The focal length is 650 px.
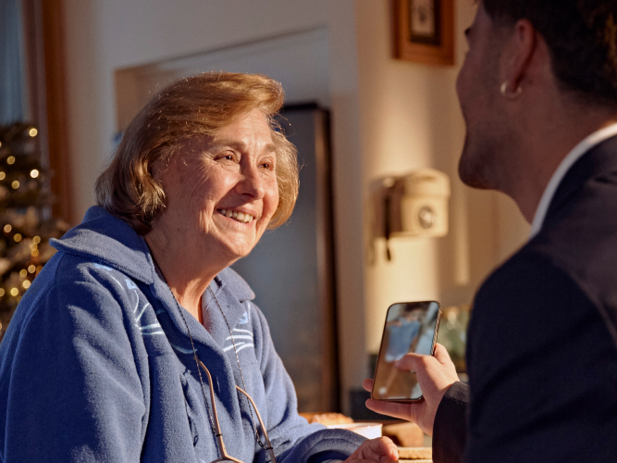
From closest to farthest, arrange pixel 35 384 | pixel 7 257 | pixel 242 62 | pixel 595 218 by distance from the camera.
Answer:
pixel 595 218 → pixel 35 384 → pixel 7 257 → pixel 242 62

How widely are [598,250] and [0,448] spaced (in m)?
0.93

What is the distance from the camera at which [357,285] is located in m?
3.20

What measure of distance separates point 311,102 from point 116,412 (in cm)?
257

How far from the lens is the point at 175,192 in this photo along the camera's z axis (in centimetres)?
126

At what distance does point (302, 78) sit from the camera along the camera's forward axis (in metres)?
3.52

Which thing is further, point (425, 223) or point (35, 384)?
point (425, 223)

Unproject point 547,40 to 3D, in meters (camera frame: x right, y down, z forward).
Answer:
(0.24, -0.19, 0.66)

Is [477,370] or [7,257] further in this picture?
[7,257]

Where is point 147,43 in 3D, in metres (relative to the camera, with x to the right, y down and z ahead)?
(-1.00, -1.16, 4.01)

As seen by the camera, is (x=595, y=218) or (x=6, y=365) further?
(x=6, y=365)

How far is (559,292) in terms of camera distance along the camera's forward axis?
21.3 inches

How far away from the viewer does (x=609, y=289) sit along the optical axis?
0.53 meters

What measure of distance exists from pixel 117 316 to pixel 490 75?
2.24 ft

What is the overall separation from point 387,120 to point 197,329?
227cm

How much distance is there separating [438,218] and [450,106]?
2.27 feet

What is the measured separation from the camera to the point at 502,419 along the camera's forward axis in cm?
57

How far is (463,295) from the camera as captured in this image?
3643 mm

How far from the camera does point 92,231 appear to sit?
1155mm

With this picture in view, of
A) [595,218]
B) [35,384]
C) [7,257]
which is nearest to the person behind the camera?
[595,218]

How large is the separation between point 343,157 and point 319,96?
44 cm

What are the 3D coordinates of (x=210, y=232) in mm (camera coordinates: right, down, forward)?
(-189, 3, 1244)

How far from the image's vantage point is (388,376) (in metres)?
1.17
